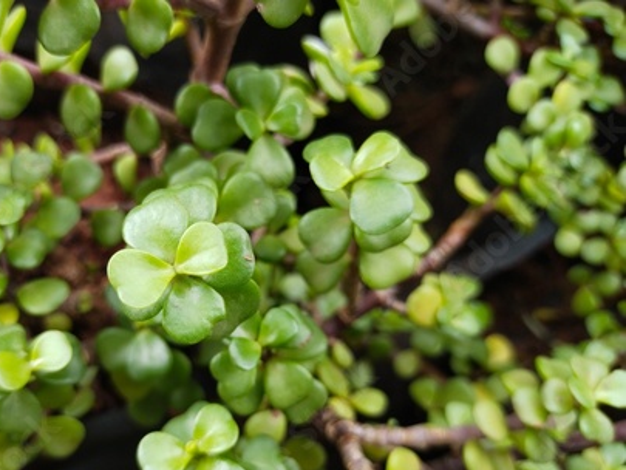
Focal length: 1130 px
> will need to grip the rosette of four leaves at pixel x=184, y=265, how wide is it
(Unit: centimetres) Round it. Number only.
3
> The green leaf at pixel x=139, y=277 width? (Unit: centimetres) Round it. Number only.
1
